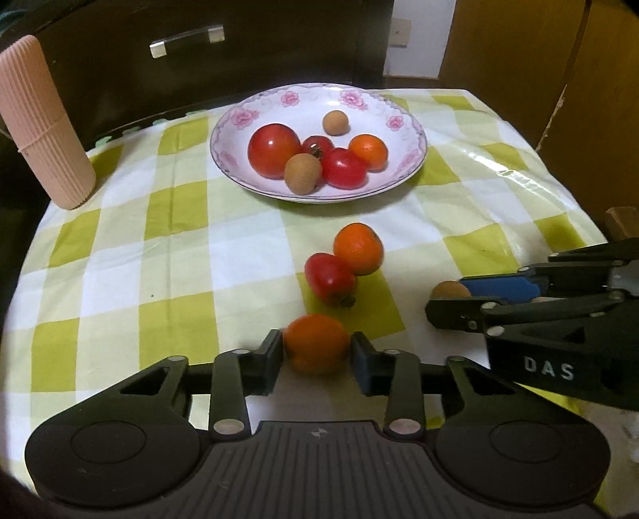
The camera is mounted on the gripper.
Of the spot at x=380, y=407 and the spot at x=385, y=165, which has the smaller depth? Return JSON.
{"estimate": "spot at x=380, y=407"}

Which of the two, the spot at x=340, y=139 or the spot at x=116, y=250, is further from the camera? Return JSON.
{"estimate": "spot at x=340, y=139"}

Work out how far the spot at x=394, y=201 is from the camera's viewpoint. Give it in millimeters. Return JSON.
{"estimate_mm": 233}

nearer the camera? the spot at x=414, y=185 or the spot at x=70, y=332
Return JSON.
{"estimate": "spot at x=70, y=332"}

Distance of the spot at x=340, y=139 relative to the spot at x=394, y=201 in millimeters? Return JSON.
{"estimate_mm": 87}

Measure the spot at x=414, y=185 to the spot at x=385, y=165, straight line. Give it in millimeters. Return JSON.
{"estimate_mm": 30}

